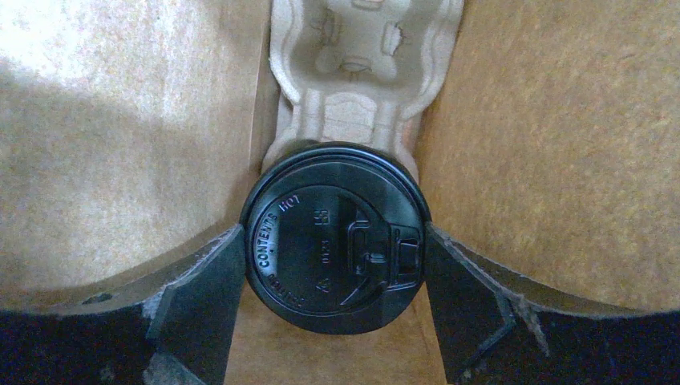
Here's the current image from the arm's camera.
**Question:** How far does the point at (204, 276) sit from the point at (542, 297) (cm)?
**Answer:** 8.1 cm

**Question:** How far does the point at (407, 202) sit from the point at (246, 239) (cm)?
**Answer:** 6.5 cm

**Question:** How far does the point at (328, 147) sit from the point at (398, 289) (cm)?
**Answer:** 6.3 cm

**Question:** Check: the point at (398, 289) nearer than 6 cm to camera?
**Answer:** no

